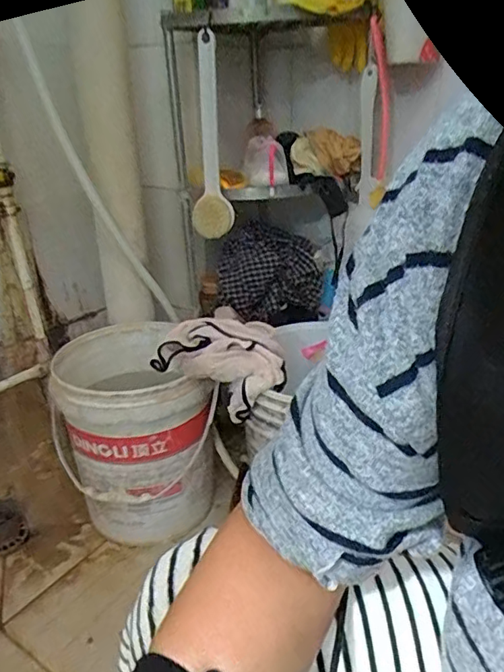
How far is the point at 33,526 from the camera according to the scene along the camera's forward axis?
1.100m

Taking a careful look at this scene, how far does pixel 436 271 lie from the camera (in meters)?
0.222

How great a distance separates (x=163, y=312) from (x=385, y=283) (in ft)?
3.623

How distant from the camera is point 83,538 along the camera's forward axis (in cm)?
108.3

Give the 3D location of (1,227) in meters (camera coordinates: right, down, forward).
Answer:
(-0.518, -0.225, 1.107)

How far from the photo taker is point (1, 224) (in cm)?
109.7

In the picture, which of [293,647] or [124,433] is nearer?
[293,647]

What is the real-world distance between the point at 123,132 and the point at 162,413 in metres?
0.598

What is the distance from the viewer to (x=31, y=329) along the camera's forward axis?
1227 mm

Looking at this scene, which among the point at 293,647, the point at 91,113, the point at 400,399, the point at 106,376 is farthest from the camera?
the point at 106,376

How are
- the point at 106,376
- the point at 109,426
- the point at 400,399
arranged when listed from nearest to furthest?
the point at 400,399 < the point at 109,426 < the point at 106,376

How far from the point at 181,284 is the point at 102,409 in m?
0.525

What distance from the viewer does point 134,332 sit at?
1167 millimetres

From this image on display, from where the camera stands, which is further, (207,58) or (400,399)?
(207,58)

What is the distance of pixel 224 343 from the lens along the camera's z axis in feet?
2.817

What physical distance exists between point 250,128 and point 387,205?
1.019 meters

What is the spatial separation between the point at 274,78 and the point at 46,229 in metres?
0.603

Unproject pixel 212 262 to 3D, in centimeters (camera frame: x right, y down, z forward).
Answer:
(-9.1, -16.9, 123.4)

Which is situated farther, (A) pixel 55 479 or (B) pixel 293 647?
(A) pixel 55 479

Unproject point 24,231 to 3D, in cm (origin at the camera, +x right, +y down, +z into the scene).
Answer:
(-46.3, -21.3, 108.9)

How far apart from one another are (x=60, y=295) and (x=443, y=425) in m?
1.138

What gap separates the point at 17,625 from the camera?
89.5 centimetres

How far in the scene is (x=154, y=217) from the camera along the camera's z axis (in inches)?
48.88
